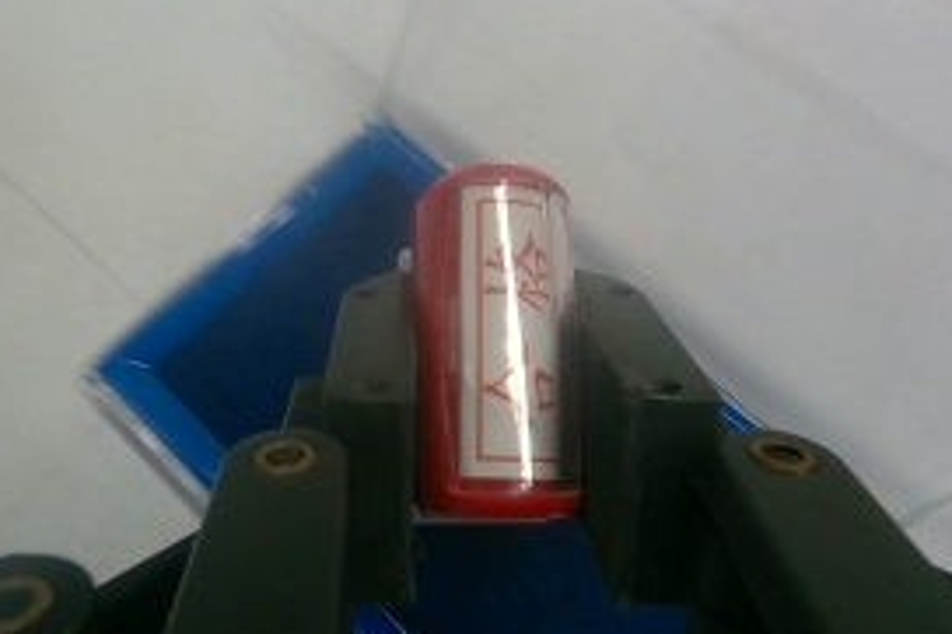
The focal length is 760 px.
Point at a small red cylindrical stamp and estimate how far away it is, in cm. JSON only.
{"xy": [495, 264], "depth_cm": 9.5}
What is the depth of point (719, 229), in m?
0.187
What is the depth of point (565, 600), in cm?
14.0
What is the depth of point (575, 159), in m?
0.192
